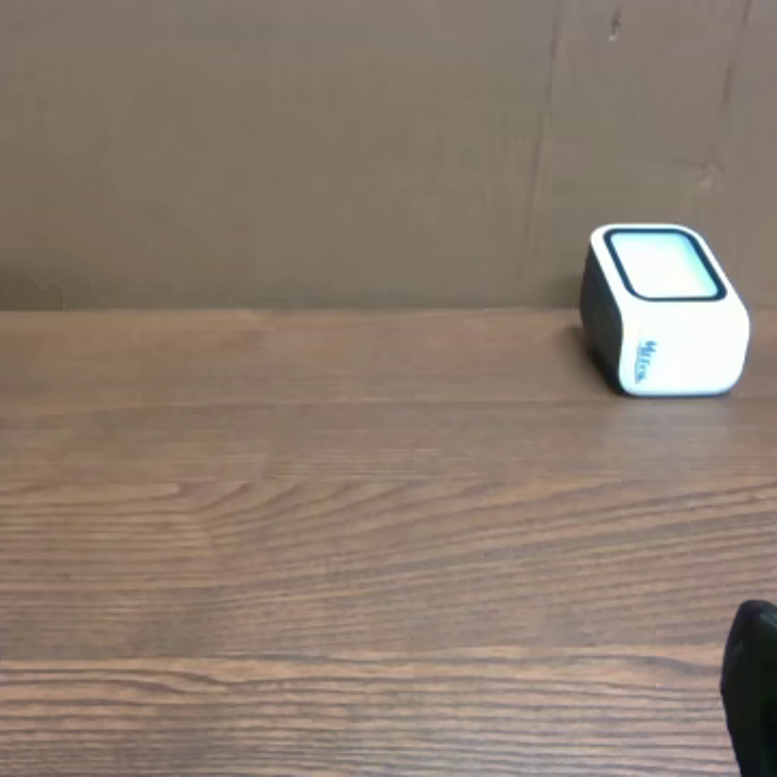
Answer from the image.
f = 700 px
Input: depth of the white scanner located at column 665, row 342
Report lengths in centimeters. Format: JSON
Output: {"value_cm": 46.4}
Input: Is the white scanner located at column 665, row 342's width under 9 centimeters? Format: JSON
Output: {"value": false}
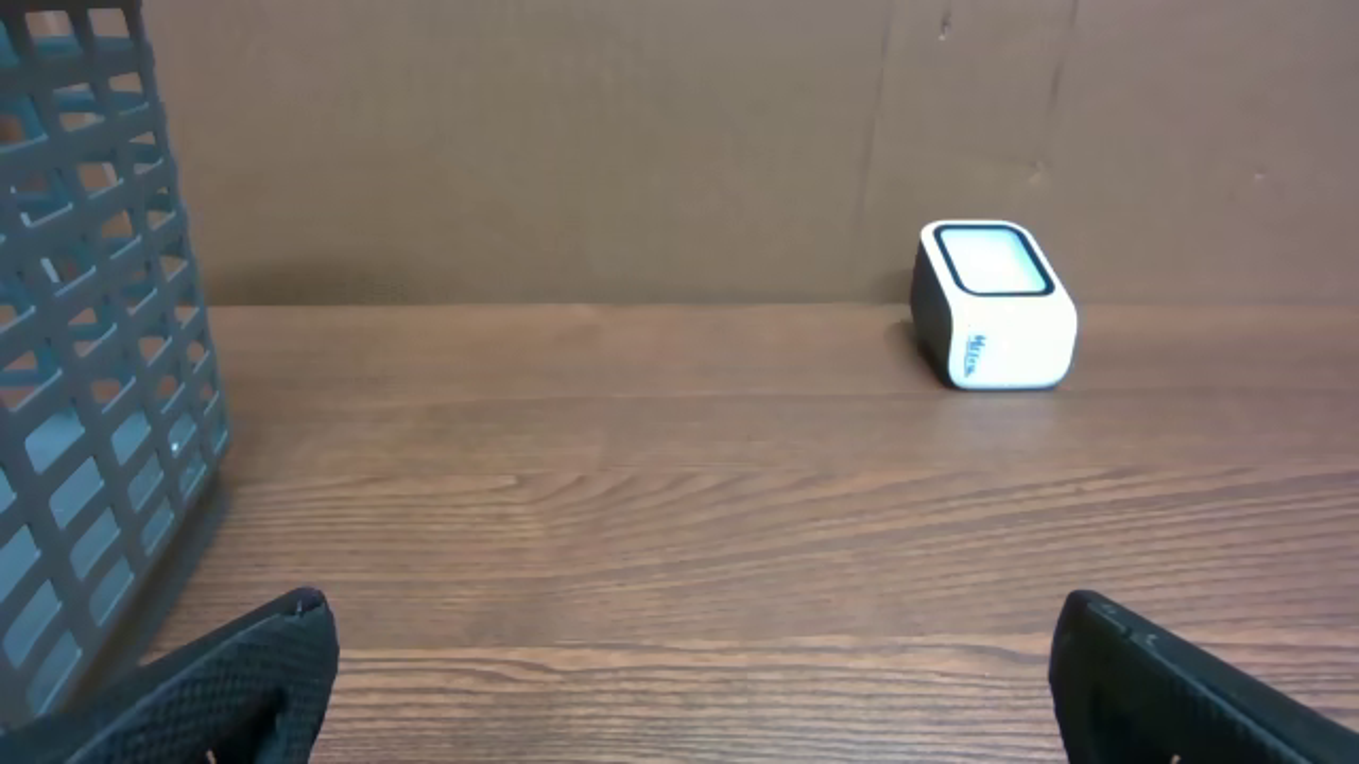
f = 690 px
Input: depth of the scanner located at column 994, row 304
Report lengths in centimeters. Format: JSON
Output: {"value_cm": 46.5}
Input: Is the scanner located at column 994, row 304's width under 5 centimeters? Format: JSON
Output: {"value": false}
